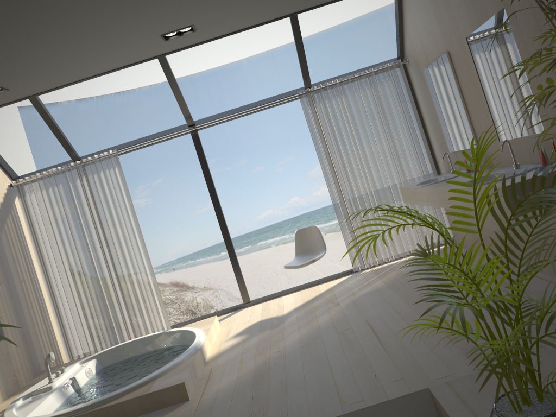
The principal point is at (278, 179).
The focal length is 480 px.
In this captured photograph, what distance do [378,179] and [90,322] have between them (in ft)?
11.5

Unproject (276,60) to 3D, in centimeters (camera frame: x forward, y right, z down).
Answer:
(1564, -4, -388)

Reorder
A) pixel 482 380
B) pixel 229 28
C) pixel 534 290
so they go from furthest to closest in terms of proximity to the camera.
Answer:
pixel 229 28 → pixel 534 290 → pixel 482 380

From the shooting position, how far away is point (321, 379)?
9.34 feet

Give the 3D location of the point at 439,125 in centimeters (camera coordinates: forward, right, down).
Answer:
(494, 166, -55)

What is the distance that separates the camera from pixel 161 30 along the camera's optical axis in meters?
4.14

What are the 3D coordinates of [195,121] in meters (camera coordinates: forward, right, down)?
(5.41, -0.93, -0.65)

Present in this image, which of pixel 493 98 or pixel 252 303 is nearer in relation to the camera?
pixel 493 98

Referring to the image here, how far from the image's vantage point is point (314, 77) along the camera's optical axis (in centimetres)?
1549

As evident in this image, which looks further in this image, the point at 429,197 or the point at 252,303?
the point at 252,303

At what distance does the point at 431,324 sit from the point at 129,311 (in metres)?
4.32

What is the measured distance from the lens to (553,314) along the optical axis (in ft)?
5.23

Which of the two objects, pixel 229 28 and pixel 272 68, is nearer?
pixel 229 28

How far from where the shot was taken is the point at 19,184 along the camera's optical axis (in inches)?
207

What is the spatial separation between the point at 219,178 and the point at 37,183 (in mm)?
10298

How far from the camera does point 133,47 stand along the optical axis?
170 inches

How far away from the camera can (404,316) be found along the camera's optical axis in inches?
136

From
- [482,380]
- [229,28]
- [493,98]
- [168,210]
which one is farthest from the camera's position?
[168,210]

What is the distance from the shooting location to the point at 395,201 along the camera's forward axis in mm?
5284

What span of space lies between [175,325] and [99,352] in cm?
92

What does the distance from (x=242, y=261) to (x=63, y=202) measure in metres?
10.6

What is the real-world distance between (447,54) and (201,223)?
12127 millimetres

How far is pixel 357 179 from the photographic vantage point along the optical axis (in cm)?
523
